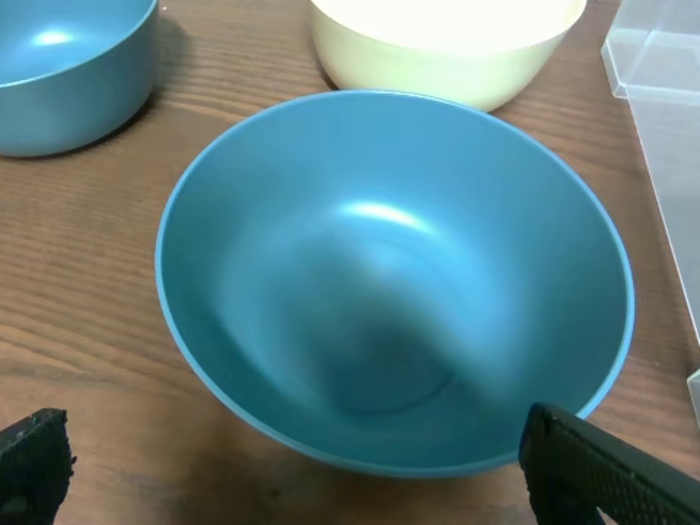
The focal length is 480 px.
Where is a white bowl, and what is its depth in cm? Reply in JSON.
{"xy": [463, 50], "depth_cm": 23.9}
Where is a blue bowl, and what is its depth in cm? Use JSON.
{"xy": [394, 279], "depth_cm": 23.1}
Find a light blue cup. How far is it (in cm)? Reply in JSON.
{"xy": [44, 44], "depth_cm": 34.8}
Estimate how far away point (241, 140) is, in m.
0.207
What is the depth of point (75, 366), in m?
0.212
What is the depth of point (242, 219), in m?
0.221
